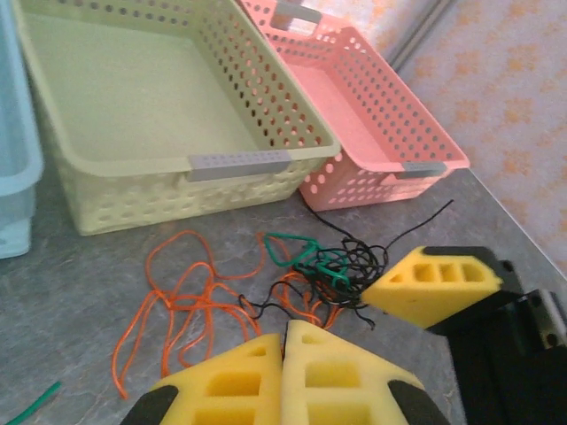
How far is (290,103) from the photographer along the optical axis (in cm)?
33.7

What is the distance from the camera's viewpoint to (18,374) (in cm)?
18.2

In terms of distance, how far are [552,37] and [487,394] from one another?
0.667 meters

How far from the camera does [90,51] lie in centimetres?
35.0

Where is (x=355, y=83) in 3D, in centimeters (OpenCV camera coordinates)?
(11.8, -20.0, 53.5)

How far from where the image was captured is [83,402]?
188mm

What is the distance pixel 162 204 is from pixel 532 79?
68.9cm

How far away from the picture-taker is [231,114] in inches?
15.54

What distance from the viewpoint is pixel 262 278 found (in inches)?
11.32

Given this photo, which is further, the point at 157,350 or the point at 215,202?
the point at 215,202

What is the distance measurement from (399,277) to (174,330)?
14.9cm

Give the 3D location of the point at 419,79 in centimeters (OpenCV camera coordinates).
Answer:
(31.4, -30.1, 77.6)

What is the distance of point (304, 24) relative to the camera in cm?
49.3

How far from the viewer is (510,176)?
2.175 feet

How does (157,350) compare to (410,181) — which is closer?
(157,350)

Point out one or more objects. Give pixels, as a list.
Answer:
- green strand (301, 252)
- black strand (359, 260)

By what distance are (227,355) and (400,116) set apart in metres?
0.475

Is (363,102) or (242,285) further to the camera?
(363,102)
